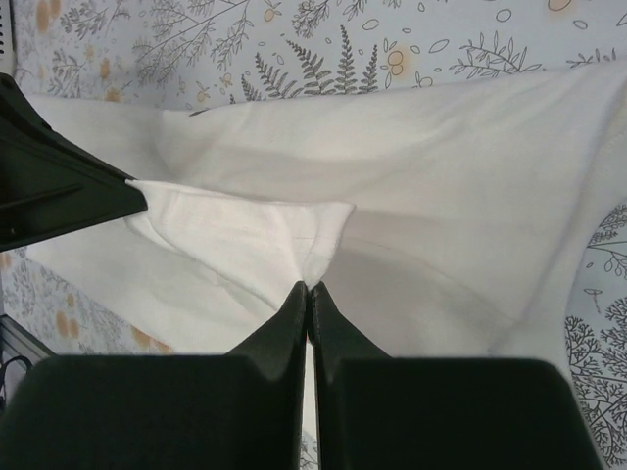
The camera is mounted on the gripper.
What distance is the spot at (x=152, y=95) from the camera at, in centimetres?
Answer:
It's roughly 35.5 centimetres from the lens.
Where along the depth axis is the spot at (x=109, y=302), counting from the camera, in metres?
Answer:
About 0.445 metres.
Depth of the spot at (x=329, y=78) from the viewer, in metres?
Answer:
Close to 0.241 metres.
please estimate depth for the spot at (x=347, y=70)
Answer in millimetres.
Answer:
Its depth is about 233 millimetres.
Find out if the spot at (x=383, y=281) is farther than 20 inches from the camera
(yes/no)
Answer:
No.
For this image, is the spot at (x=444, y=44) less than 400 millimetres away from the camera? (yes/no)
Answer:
Yes.
